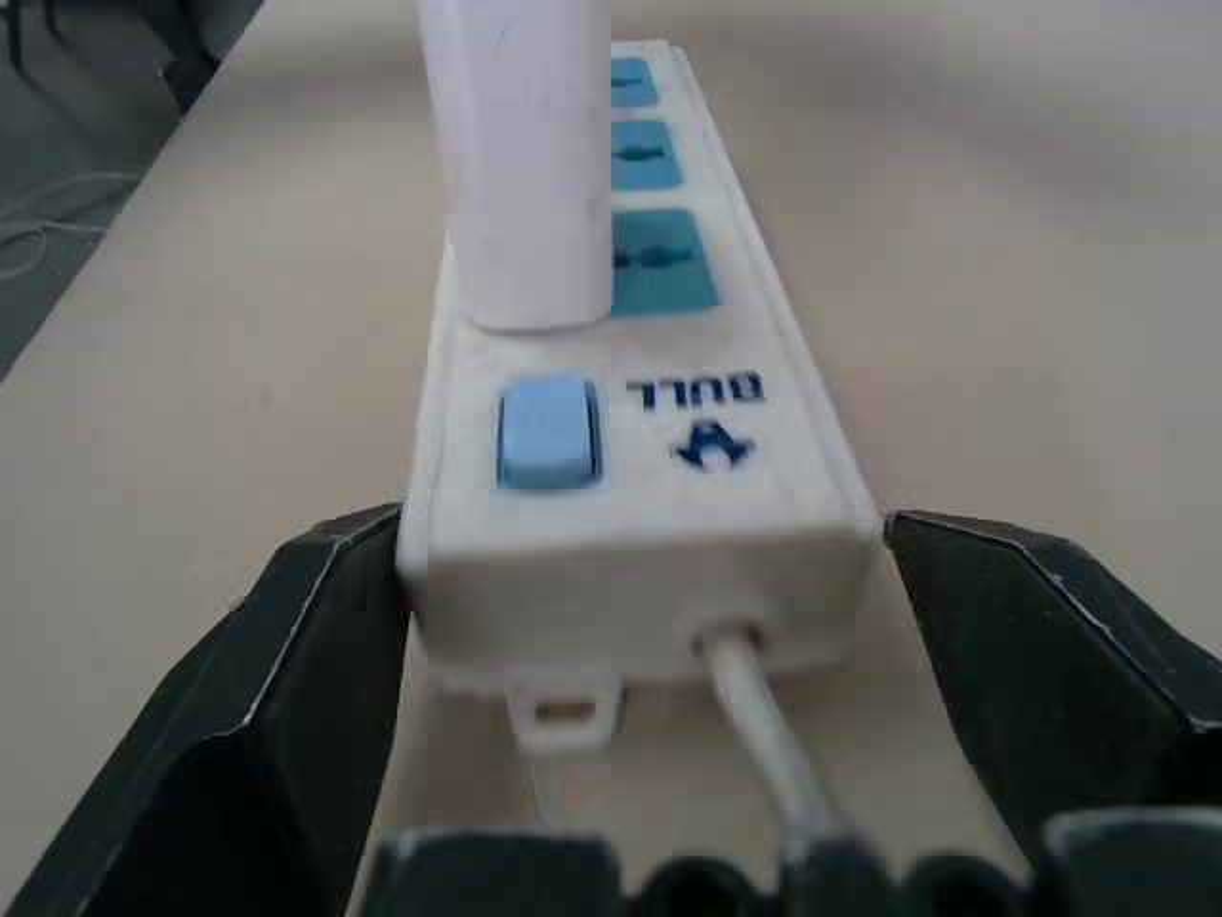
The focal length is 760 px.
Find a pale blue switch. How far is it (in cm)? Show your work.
Position in the image: (548, 411)
Opposite edges: (499, 431), (596, 431)
Span in the image = 596 - 499 = 97 px
Actual span ≈ 1.2 cm
Distance from the camera = focal length * actual span / span in the image = 760 * 1.2 / 97 = 9.4 cm
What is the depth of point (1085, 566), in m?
0.07
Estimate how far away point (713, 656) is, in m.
0.09
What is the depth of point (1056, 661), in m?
0.07
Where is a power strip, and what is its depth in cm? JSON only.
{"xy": [638, 482], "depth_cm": 8.9}
